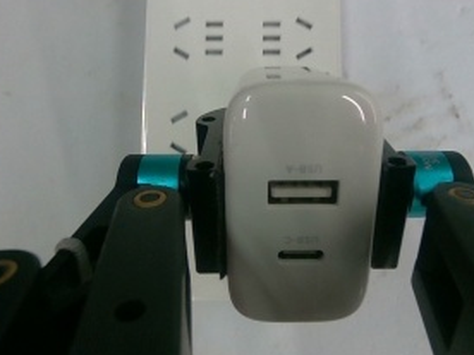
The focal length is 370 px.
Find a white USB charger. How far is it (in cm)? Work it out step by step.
Pixel: (301, 199)
Opposite edges: (227, 194), (376, 194)
Apparent span = 376 - 227 = 149 px
True span ≈ 3.3 cm
Depth = focal length · true span / apparent span = 370 · 3.3 / 149 = 8.2 cm
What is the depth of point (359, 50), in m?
0.19
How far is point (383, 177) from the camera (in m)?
0.09
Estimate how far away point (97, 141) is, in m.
0.19
